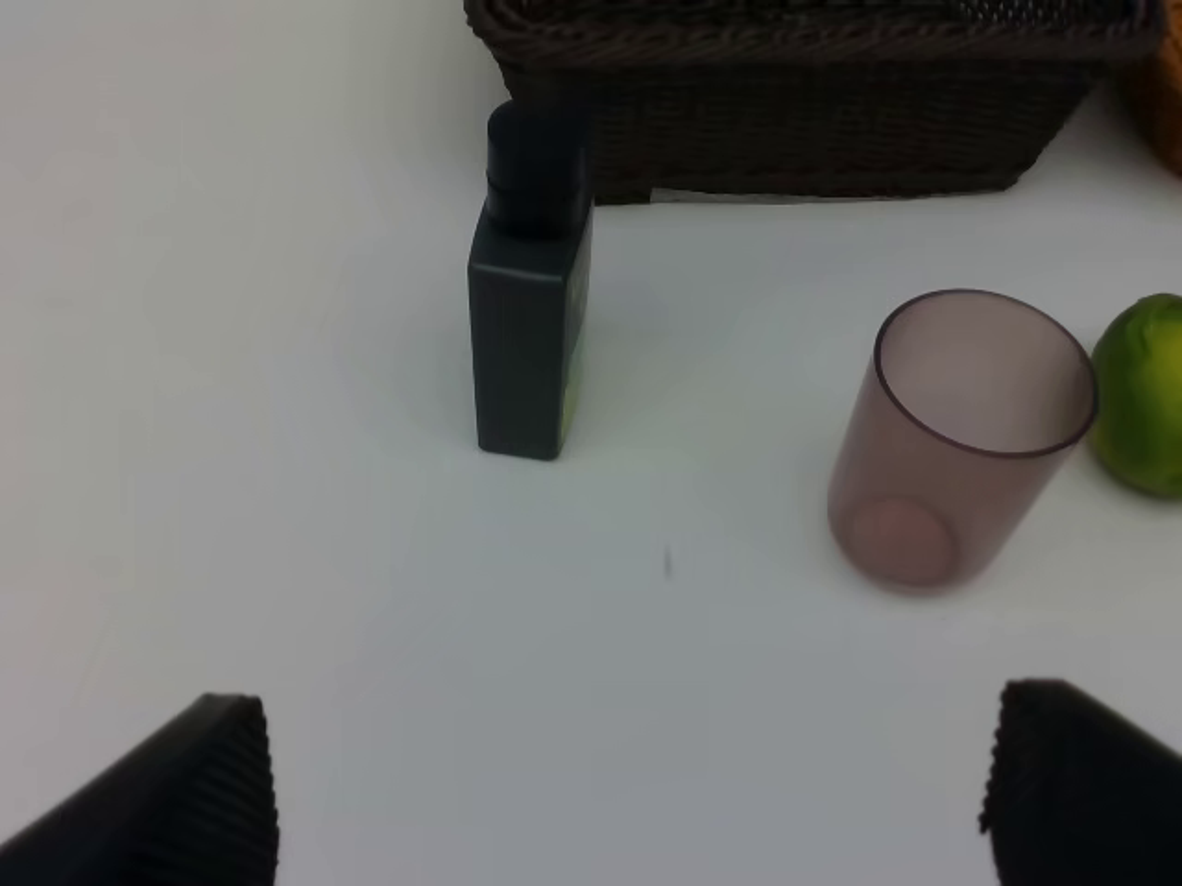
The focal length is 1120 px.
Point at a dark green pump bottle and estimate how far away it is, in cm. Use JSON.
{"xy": [532, 307], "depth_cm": 37.5}
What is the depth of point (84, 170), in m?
0.552
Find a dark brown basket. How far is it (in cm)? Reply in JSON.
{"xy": [793, 111], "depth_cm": 49.7}
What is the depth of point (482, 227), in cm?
37.4
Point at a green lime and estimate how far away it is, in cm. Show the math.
Position in the image: (1144, 395)
Opposite edges: (1135, 303), (1135, 490)
Size in the image = 490 - 303 = 187 px
Physical size ≈ 7.4 cm
Distance from the camera = focal length · physical size / size in the image = 1120 · 7.4 / 187 = 44.3 cm
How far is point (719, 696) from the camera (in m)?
0.386
